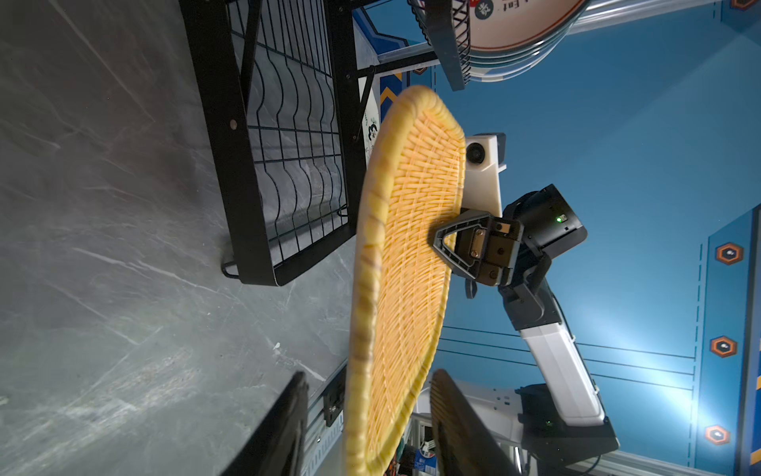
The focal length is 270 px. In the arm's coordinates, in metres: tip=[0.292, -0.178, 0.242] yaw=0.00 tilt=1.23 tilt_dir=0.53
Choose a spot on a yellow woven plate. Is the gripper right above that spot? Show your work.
Yellow woven plate: pixel (418, 181)
Going straight down, the gripper lands at: (51, 319)
Offset right in the image: about 0.099 m
Offset up in the image: about 0.089 m
Image right, in the arm's axes = (cos(yaw), sin(yaw)) = (cos(0.00), sin(0.00)) = (1.000, 0.000)
Image up, in the arm's axes = (-sin(yaw), cos(yaw)) = (0.000, 1.000)
Move = offset right * image right + offset up * image up = 0.099 * (1.000, 0.000) + 0.089 * (0.000, 1.000) = (0.099, 0.089) m
New position = tip + move = (0.292, -0.178) + (0.099, 0.089) = (0.391, -0.089) m
Length of the move = sqrt(0.099^2 + 0.089^2) = 0.133 m
Lined up (within 0.02 m)? 0.133 >= 0.02, so no
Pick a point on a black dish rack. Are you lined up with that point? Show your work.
Black dish rack: pixel (273, 53)
Going straight down, the gripper lands at: (51, 319)
Offset right in the image: about 0.198 m
Offset up in the image: about 0.293 m
Image right, in the arm's axes = (cos(yaw), sin(yaw)) = (cos(0.00), sin(0.00)) = (1.000, 0.000)
Image up, in the arm's axes = (-sin(yaw), cos(yaw)) = (0.000, 1.000)
Move = offset right * image right + offset up * image up = 0.198 * (1.000, 0.000) + 0.293 * (0.000, 1.000) = (0.198, 0.293) m
New position = tip + move = (0.292, -0.178) + (0.198, 0.293) = (0.490, 0.115) m
Length of the move = sqrt(0.198^2 + 0.293^2) = 0.354 m
Lined up (within 0.02 m)? 0.354 >= 0.02, so no
